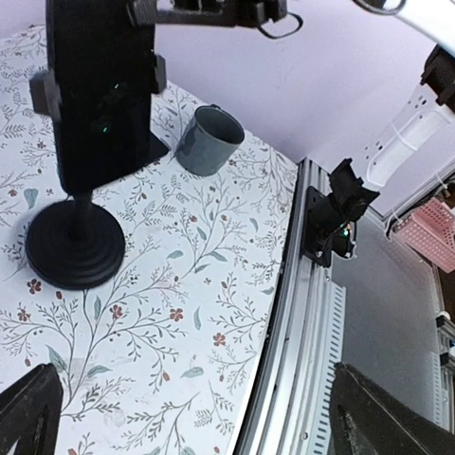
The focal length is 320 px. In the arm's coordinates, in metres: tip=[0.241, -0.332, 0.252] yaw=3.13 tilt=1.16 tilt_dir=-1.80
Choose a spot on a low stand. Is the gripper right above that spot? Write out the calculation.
Low stand: at (75, 241)
Where the gripper would land: (86, 415)
Error right in the picture ≈ -0.042 m
Error up in the picture ≈ 0.176 m
Picture right, in the arm's axes = (cos(yaw), sin(yaw)) = (cos(3.13), sin(3.13)) = (-1.000, 0.012)
Picture up, in the arm's axes = (-sin(yaw), cos(yaw)) = (-0.012, -1.000)
Move = error right · picture right + error up · picture up = -0.042 · (-1.000, 0.012) + 0.176 · (-0.012, -1.000) = (0.040, -0.177) m
New position = tip + move = (0.241, -0.332) + (0.040, -0.177) = (0.281, -0.509) m
Length of the move = √(0.040² + (-0.177)²) = 0.181 m
Lined up (within 0.02 m)? 0.181 ≥ 0.02, so no
